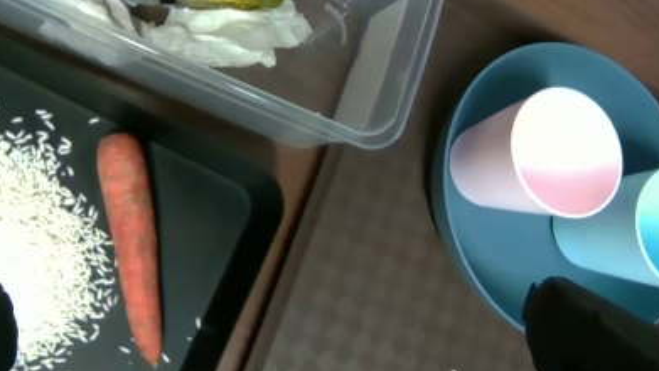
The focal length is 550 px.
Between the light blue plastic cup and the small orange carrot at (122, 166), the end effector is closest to the small orange carrot.
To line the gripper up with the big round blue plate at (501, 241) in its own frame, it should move 7 in to the right and 7 in down.
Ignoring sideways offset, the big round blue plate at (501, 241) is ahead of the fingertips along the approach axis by 9 in.
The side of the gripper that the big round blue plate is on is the right.
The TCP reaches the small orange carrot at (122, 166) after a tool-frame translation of 3 in to the left, 4 in down and 8 in forward.
